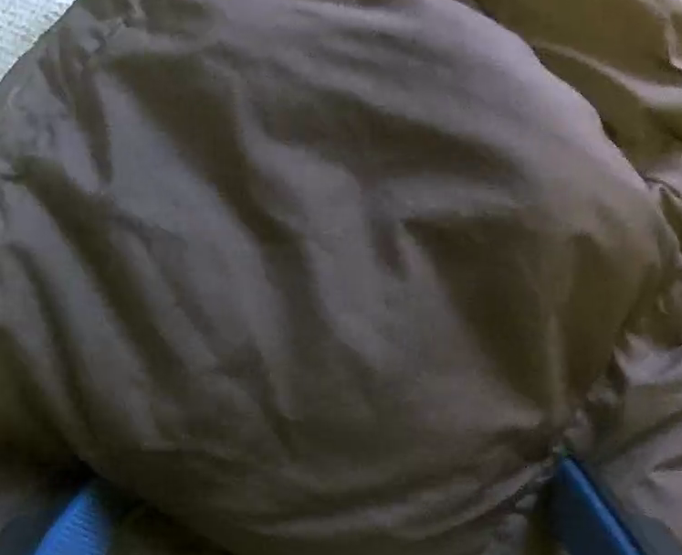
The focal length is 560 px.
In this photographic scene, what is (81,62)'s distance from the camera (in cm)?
9.2

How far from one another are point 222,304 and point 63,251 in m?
0.029

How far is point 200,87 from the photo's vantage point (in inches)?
3.35

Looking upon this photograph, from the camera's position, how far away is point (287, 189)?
8.5cm

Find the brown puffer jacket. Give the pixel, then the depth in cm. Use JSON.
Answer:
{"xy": [361, 234], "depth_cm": 8.6}

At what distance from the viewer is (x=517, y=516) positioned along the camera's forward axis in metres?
0.099

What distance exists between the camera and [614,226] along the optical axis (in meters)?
0.087

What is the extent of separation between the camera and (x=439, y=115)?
8.5 centimetres

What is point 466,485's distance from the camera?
0.295 ft

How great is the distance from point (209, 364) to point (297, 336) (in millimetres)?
14

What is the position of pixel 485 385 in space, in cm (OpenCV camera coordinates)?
(2.4, 1.8, 8.9)

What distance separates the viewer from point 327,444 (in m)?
0.086

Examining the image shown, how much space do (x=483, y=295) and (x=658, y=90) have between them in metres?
0.069

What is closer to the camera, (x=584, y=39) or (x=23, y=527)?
(x=23, y=527)

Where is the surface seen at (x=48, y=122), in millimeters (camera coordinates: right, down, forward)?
(-53, -29, 90)

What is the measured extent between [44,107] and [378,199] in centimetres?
6.5
